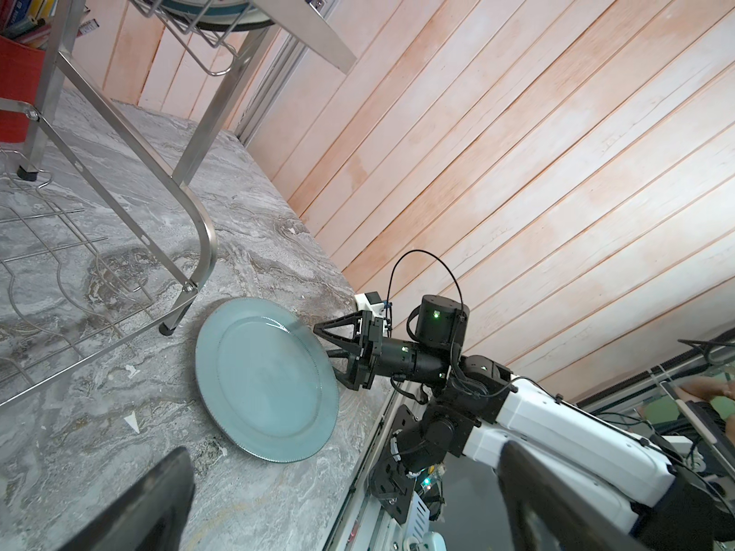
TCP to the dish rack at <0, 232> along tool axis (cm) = 23.9
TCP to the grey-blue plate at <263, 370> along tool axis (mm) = 275
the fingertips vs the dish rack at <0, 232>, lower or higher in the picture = lower
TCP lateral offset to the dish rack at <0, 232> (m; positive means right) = -0.338
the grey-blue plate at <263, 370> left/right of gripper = left
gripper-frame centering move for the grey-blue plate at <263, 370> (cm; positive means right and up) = -10.9, -20.5
